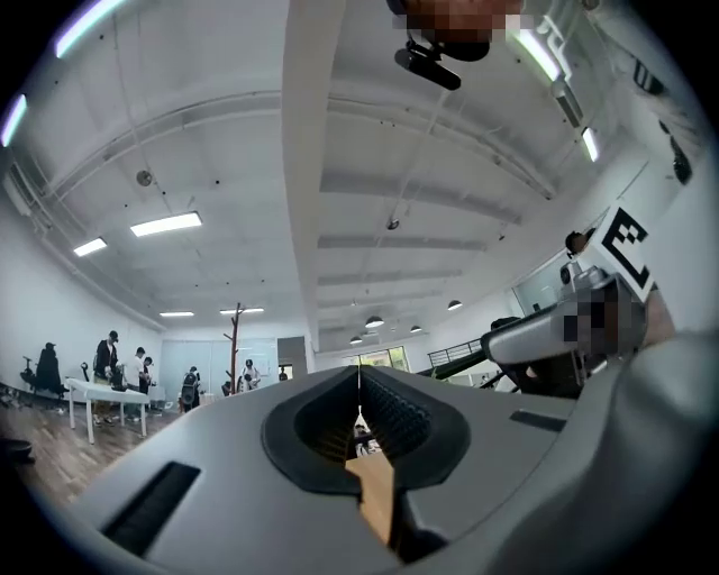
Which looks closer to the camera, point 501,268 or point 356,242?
point 356,242

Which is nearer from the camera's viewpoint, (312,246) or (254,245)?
(312,246)

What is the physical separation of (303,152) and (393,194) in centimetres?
234.6

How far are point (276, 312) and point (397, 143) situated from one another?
19.211 feet

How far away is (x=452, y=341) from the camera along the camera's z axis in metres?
6.261

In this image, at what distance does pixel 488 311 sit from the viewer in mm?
5434

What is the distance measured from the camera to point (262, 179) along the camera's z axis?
217.1cm

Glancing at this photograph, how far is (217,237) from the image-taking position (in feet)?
9.312

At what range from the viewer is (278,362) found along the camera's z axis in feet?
15.898

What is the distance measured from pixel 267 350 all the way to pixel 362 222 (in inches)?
189.42

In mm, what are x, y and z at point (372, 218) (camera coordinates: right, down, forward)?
(276, -1409, 3435)

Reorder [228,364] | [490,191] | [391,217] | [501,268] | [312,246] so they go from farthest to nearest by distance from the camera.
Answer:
1. [501,268]
2. [228,364]
3. [490,191]
4. [391,217]
5. [312,246]

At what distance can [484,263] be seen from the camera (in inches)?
212.58

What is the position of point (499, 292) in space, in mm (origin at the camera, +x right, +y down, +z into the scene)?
(5156, 273, 5233)

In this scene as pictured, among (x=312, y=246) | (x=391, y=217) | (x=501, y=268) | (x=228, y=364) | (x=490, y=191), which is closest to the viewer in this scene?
(x=312, y=246)

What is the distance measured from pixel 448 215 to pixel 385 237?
1.623 m

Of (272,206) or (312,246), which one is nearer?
(312,246)

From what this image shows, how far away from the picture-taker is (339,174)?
2.399m

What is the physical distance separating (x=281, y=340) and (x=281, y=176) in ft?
16.230

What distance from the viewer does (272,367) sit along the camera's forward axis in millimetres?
4705

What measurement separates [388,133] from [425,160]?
2.597 ft

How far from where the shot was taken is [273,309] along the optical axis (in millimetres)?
5645

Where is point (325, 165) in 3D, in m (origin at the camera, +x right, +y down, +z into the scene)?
(-0.513, -1.805, 2.230)
